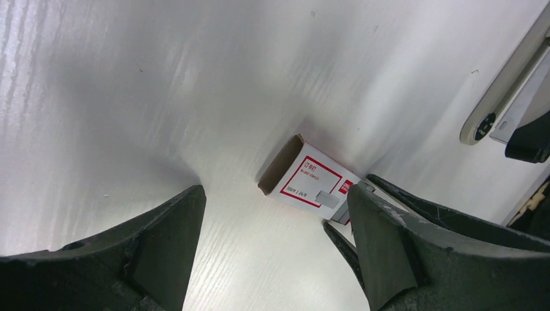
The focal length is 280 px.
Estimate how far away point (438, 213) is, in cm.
17.2
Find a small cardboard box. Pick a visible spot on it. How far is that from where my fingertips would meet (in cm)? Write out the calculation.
Where the fingertips would meet: pixel (275, 191), depth ≈ 14.9 cm
Small cardboard box: pixel (306, 181), depth ≈ 17.2 cm
Ahead = object depth − fingertip depth = 17.2 − 14.9 = 2.3 cm
Right of the fingertips ≈ 1.8 cm
Down from the fingertips ≈ -0.3 cm
Distance = √(ahead² + right² + down²) = √(2.3² + 1.8² + (-0.3)²) = 2.9 cm
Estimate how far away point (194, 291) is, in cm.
18.8
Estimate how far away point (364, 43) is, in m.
0.16
